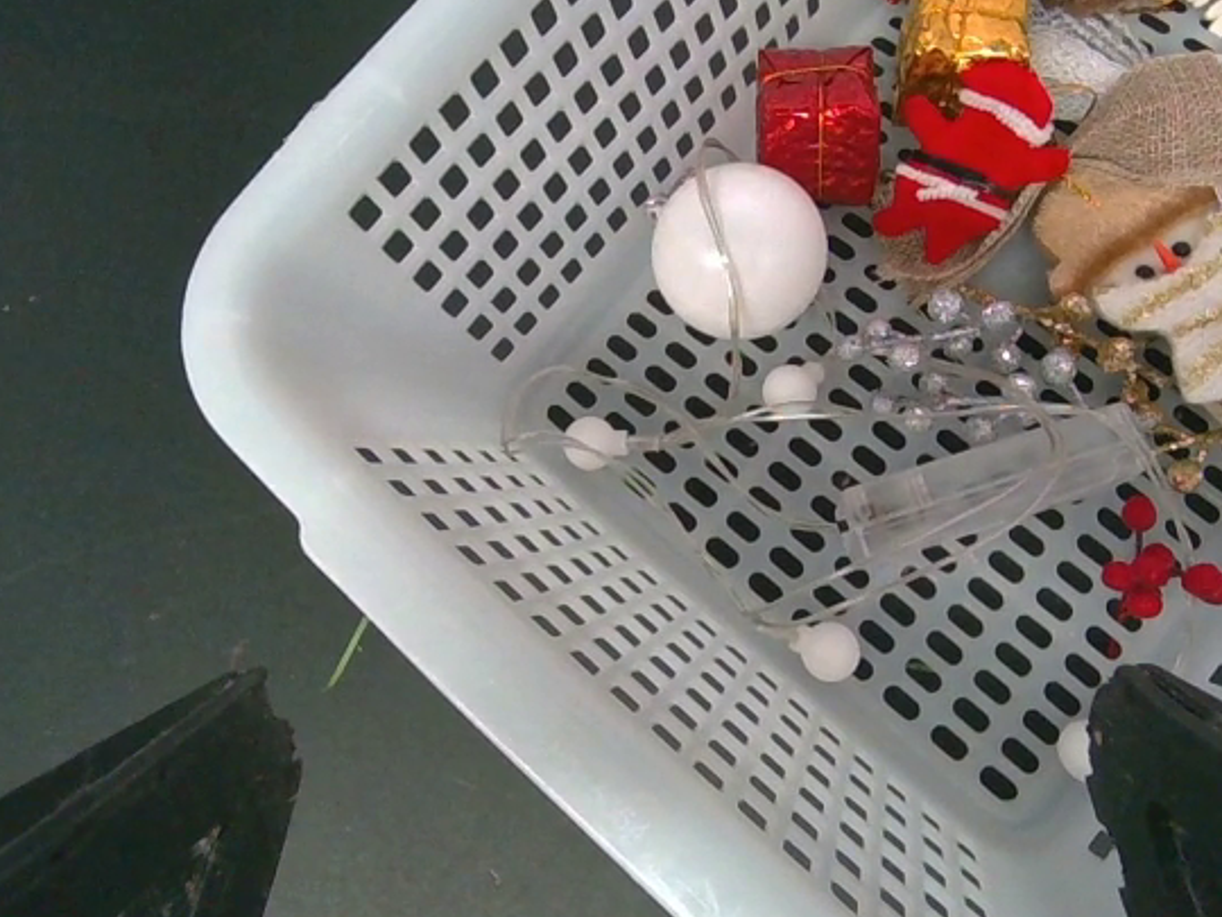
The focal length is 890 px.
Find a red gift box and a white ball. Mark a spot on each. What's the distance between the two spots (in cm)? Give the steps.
Red gift box: pixel (818, 118), depth: about 24.1 cm
White ball: pixel (827, 646), depth: about 23.3 cm
Offset in the image plane: about 14.1 cm
Depth offset = 24.1 - 23.3 = 0.8 cm
Straight-line distance = sqrt(offset in the image plane^2 + depth offset^2) = sqrt(14.1^2 + 0.8^2) = 14.1 cm
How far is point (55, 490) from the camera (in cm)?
28.8
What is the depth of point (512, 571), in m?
0.183
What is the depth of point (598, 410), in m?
0.270
